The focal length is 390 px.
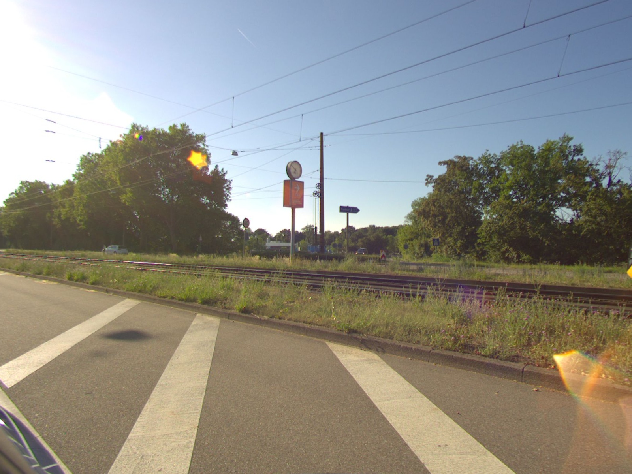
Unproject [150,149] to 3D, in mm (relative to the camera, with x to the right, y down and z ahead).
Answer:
(-23897, -12345, 57894)

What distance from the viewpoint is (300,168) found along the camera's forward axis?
20.6m

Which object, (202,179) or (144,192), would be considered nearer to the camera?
(144,192)

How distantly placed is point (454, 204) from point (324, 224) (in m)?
19.6

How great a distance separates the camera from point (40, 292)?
35.6 feet

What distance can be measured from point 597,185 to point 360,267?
2337cm

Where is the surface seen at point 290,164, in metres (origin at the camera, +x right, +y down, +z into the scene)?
(-1.29, -3.57, 19.98)

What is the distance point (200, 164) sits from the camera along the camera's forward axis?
202 ft

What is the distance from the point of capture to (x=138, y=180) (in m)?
55.4

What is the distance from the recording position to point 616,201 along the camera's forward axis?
2851cm

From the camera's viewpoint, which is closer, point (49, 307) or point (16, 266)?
point (49, 307)

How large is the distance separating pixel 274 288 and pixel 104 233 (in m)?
76.9

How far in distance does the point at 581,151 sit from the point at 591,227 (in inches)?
400

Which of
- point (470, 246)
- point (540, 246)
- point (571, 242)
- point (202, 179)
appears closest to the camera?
point (571, 242)

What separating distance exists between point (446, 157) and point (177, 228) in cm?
4882

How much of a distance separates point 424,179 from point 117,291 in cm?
3942

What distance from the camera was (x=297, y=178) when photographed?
66.5 feet

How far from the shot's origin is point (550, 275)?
11.8 m

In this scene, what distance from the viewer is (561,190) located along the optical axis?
36523 mm

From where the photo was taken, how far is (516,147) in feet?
121

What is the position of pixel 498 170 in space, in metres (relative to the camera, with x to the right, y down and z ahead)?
(18.81, -6.64, 39.96)

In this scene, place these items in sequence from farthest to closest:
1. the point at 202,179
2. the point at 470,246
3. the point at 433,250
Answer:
the point at 202,179
the point at 433,250
the point at 470,246

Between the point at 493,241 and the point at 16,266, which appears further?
the point at 493,241
